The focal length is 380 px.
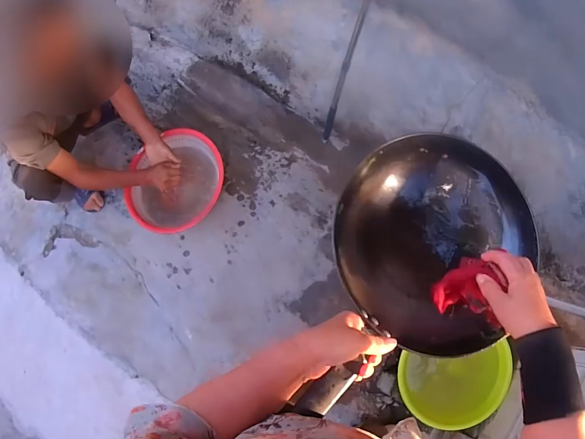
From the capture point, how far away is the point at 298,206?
4.369 feet

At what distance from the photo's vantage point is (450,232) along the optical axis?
0.53m

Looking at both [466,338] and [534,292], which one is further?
[466,338]

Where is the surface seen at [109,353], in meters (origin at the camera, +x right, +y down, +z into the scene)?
(-0.695, 0.449, 1.225)

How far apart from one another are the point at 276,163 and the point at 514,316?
3.659 ft

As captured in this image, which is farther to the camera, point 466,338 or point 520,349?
point 466,338

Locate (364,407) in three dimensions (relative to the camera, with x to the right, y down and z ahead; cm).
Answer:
(21.5, 62.4, 115.0)

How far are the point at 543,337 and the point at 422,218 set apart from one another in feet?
0.87

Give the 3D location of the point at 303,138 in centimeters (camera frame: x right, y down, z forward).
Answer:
(3.5, -30.8, 144.6)

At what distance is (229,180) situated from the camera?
1.35 metres

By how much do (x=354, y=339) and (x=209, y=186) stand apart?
0.96 meters

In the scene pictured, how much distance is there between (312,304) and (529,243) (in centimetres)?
83.8

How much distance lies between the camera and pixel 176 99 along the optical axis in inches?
57.69

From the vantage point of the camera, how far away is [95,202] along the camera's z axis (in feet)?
4.28

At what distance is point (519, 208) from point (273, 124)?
1.11 metres

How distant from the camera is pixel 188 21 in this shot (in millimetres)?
1432

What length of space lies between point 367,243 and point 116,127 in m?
1.25

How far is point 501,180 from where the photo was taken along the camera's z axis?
50.2 cm

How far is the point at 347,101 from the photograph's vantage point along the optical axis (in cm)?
135.8

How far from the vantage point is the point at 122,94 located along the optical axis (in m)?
1.17
